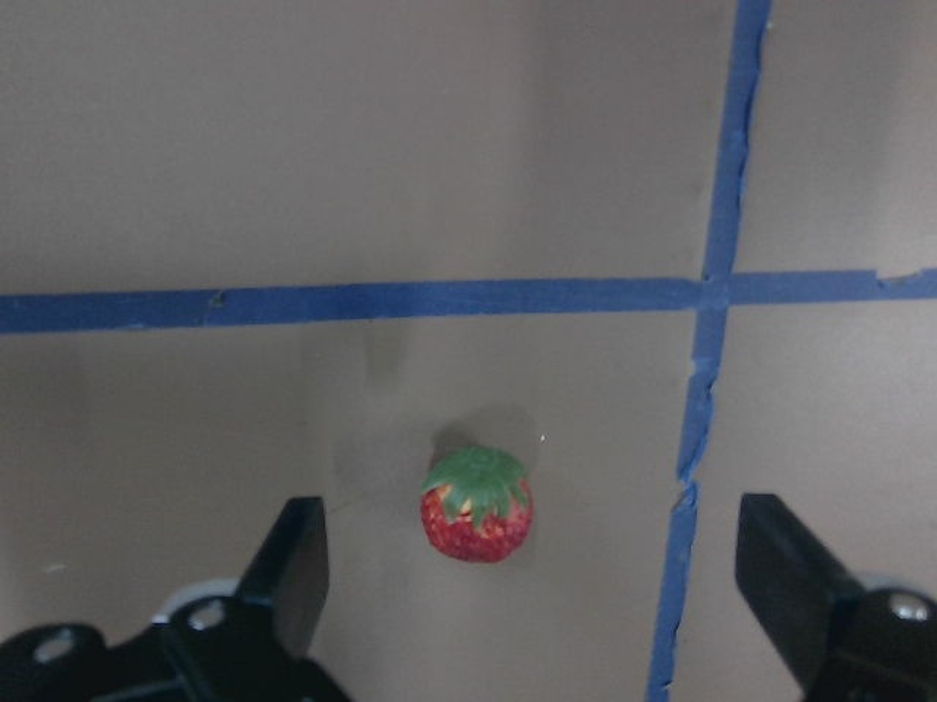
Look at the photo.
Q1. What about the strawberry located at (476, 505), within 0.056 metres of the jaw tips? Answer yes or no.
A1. yes

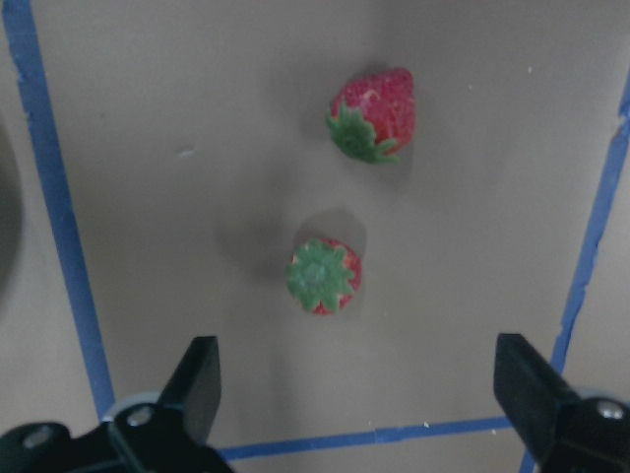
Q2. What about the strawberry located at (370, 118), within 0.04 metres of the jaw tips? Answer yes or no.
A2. no

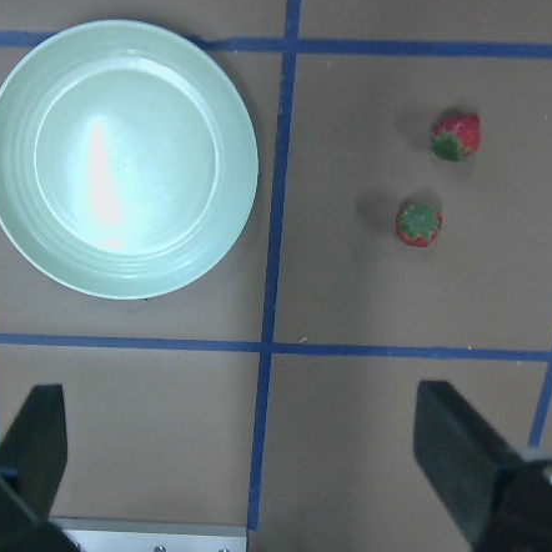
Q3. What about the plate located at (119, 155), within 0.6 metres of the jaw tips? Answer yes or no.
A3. yes

